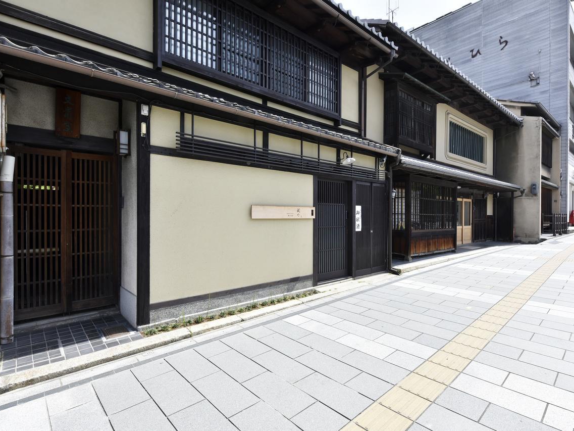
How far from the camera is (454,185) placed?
13227 mm

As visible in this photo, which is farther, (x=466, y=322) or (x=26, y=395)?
(x=466, y=322)

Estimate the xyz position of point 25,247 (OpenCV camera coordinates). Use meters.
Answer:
(-4.09, 0.50, 4.75)

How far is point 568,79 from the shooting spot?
2336 centimetres

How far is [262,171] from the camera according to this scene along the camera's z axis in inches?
245

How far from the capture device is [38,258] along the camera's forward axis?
485 cm

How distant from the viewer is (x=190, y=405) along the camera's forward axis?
309 centimetres

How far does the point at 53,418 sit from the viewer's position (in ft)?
9.63

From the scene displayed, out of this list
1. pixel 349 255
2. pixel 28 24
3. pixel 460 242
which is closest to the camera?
pixel 28 24

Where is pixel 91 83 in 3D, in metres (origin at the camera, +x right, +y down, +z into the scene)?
(-2.71, -1.83, 4.21)

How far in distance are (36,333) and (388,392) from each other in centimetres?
514

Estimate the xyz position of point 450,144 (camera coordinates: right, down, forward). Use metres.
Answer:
(7.78, -3.38, 14.14)

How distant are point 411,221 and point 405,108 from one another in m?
4.09

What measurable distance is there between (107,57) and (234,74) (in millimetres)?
2326

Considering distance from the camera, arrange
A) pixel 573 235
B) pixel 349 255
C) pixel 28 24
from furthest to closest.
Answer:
pixel 573 235
pixel 349 255
pixel 28 24

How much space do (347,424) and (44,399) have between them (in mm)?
3160

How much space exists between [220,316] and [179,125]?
3431mm

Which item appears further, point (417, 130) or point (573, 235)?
point (573, 235)

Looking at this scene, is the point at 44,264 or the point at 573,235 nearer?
the point at 44,264

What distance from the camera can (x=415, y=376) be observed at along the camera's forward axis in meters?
3.61

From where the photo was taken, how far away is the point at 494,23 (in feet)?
85.9

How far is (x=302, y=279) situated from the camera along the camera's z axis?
7.05m

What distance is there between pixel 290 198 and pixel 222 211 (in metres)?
1.72
